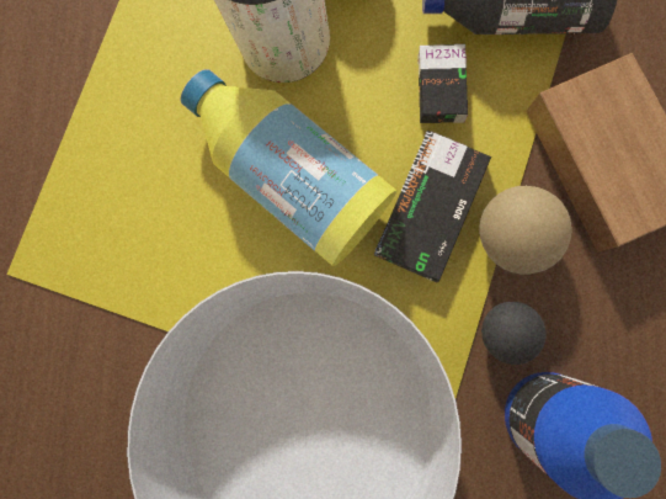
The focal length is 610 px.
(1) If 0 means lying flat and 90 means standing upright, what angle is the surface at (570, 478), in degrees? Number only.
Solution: 58
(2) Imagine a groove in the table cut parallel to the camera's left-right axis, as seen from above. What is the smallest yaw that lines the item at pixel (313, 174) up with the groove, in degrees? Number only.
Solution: 41
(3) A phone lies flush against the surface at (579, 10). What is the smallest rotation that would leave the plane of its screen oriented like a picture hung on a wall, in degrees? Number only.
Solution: 33
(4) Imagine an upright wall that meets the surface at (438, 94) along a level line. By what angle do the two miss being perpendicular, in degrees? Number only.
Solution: 0
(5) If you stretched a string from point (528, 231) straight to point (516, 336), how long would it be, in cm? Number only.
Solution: 6.5
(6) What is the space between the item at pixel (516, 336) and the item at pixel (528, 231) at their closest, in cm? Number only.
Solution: 1.8
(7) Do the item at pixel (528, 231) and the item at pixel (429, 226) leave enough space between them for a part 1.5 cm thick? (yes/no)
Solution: no
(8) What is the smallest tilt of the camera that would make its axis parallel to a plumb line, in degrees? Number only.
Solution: 7
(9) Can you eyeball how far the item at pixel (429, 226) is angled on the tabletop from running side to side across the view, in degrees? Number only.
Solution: 66
